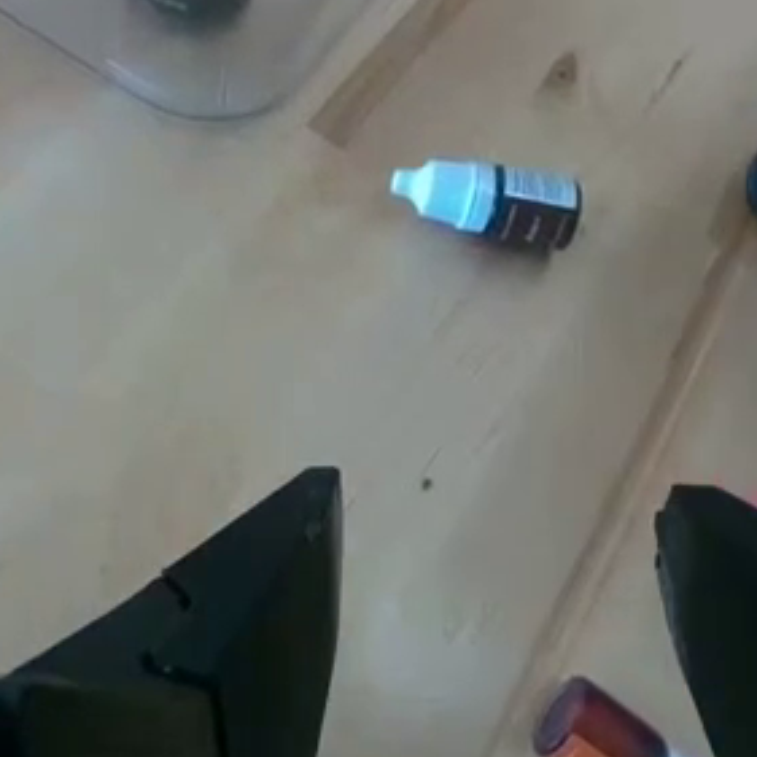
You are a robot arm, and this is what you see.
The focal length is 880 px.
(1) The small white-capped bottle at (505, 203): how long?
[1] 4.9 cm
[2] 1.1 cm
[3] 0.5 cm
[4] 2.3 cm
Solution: 1
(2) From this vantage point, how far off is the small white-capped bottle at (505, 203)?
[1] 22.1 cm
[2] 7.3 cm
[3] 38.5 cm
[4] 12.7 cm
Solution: 1
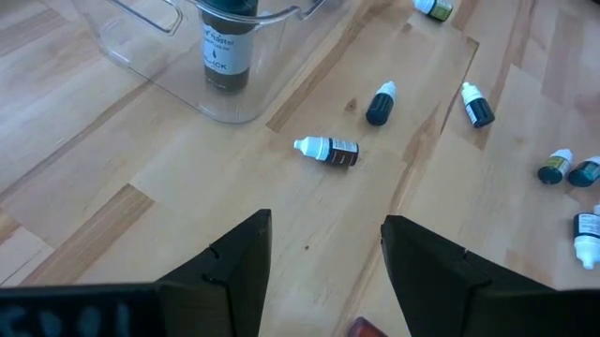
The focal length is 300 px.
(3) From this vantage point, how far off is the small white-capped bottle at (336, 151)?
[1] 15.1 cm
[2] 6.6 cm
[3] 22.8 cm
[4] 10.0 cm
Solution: 3
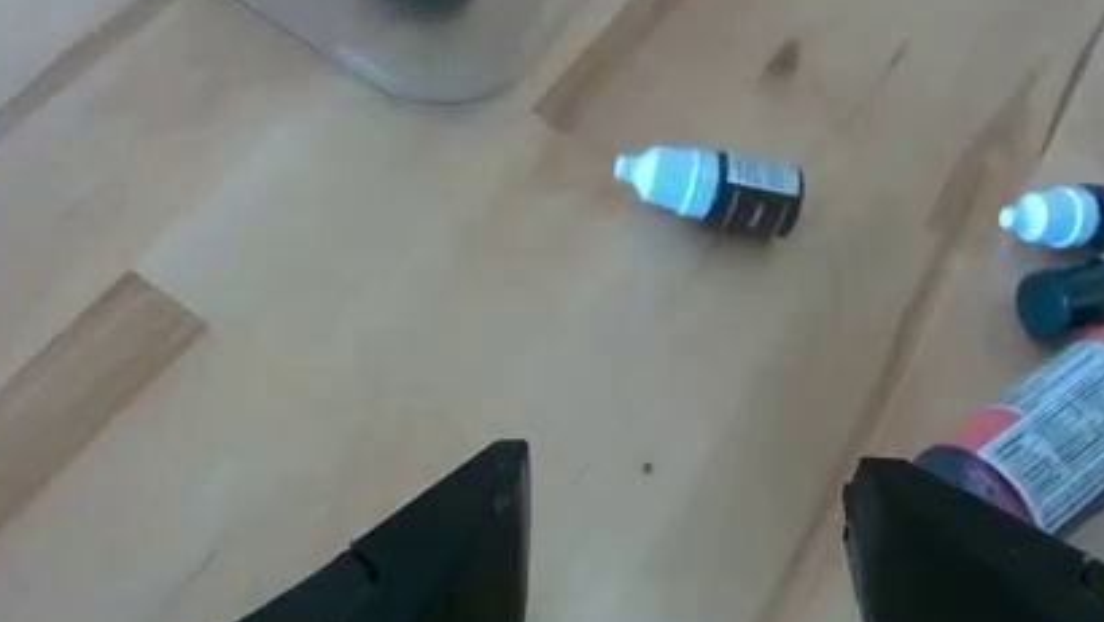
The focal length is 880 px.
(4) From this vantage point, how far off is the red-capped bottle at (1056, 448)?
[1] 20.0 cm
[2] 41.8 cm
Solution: 1
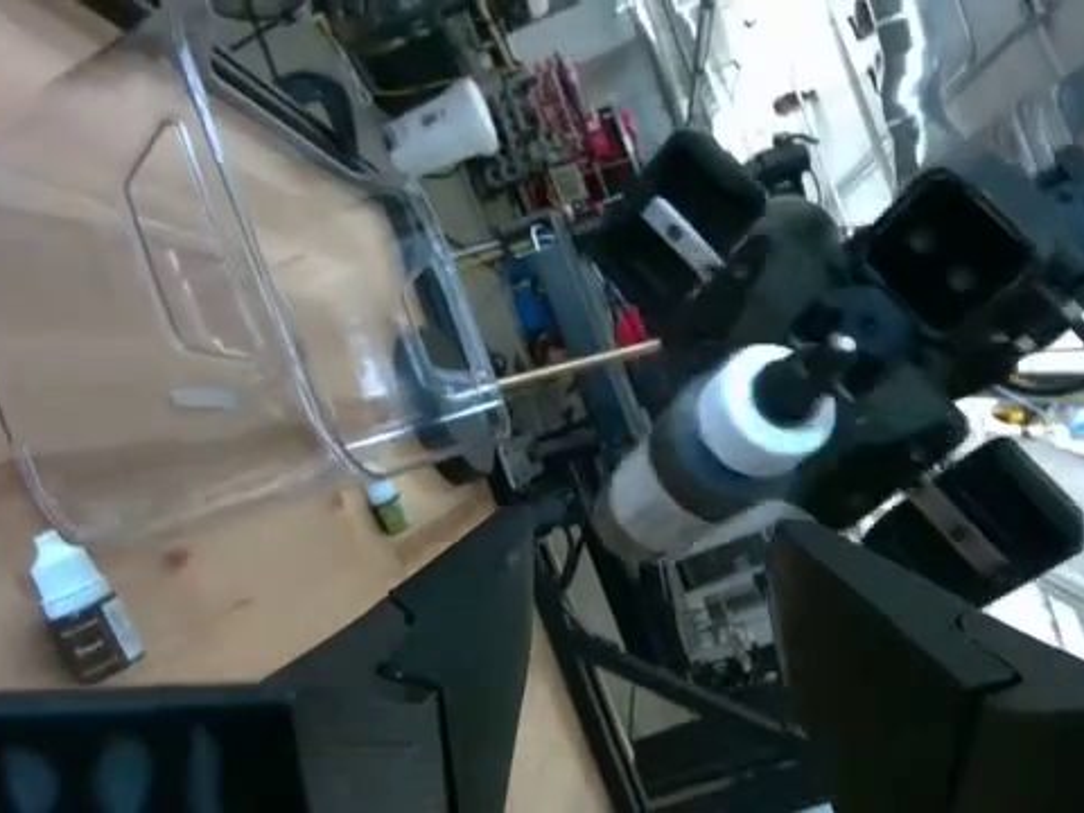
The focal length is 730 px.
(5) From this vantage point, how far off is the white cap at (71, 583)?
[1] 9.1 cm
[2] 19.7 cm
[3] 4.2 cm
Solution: 2
